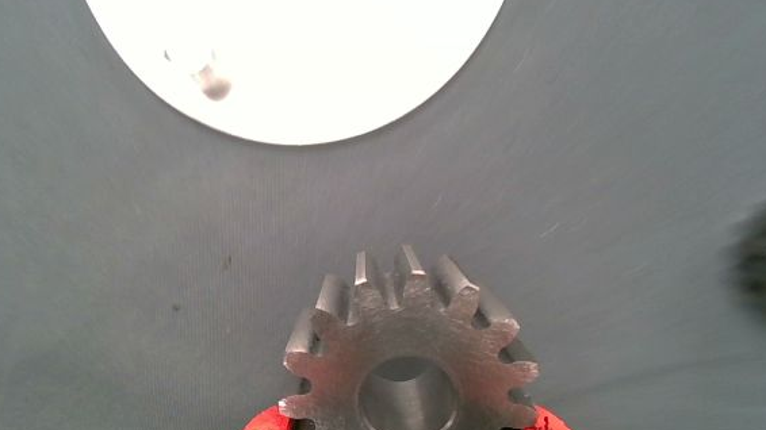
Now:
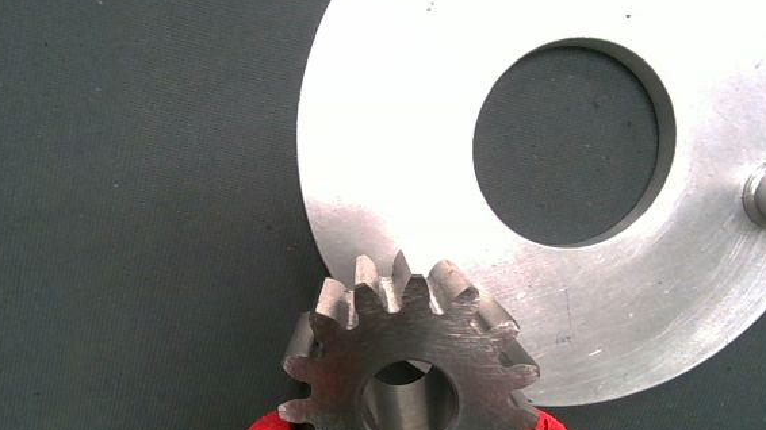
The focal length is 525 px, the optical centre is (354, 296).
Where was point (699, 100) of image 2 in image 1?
out of view
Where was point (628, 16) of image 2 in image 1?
out of view
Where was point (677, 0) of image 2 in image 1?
out of view
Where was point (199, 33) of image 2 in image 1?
out of view
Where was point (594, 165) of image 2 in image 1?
out of view
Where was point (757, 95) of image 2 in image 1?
out of view
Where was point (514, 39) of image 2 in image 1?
out of view
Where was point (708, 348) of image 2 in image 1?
[468, 24]
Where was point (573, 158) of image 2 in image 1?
out of view
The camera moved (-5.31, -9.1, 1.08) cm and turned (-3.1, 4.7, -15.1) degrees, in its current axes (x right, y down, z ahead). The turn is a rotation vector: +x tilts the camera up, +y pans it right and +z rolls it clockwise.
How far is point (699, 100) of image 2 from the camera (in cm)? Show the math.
Match in image 1: out of view, so can't triangulate
Estimated depth ≈ 12.5 cm
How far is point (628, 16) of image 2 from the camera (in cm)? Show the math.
Match in image 1: out of view, so can't triangulate
Estimated depth ≈ 12.2 cm
